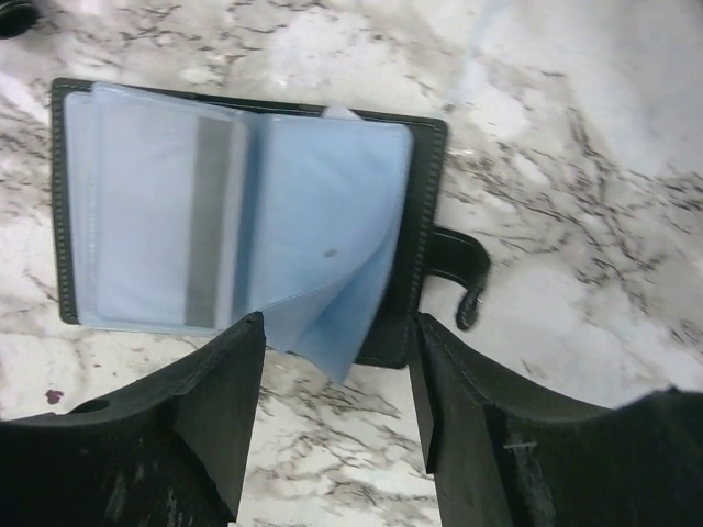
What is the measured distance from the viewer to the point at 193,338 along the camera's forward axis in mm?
201

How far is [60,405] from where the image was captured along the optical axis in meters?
0.212

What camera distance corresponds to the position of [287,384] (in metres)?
0.206

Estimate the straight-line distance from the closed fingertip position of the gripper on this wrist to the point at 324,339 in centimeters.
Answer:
3.2

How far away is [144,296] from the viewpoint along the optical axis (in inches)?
7.02

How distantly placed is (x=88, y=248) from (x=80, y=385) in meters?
0.078

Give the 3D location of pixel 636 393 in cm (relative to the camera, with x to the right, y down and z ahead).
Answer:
(13.5, 6.1, 20.4)

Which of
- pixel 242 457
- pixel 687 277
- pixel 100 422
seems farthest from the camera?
pixel 687 277

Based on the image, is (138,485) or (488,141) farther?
(488,141)

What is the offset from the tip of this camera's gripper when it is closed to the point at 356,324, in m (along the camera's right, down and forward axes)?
(0.006, 0.004, 0.027)

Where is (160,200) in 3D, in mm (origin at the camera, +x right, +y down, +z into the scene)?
(-77, -26, 169)

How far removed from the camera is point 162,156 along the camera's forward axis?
16.5 cm

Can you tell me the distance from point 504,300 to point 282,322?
9.8cm

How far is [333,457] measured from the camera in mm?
216

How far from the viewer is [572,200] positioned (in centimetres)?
18.1

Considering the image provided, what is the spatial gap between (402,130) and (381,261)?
0.050m

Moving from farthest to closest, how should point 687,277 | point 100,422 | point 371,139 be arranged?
1. point 687,277
2. point 371,139
3. point 100,422

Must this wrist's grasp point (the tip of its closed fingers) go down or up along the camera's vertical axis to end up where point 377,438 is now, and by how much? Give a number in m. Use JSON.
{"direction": "down", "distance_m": 0.066}

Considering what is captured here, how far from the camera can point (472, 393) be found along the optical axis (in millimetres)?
78

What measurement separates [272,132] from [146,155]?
0.163ft

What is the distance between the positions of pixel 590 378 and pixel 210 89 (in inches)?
8.36

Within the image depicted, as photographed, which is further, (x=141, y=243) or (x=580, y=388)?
(x=580, y=388)

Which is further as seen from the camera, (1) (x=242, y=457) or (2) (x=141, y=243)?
(2) (x=141, y=243)

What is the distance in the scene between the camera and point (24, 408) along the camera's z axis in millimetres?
213

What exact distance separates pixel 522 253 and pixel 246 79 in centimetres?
13.6

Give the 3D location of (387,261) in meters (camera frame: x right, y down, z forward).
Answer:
(0.012, -0.002, 0.168)

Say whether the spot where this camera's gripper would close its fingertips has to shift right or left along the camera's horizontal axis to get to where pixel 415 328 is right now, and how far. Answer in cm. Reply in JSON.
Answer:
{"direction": "right", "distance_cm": 2.6}
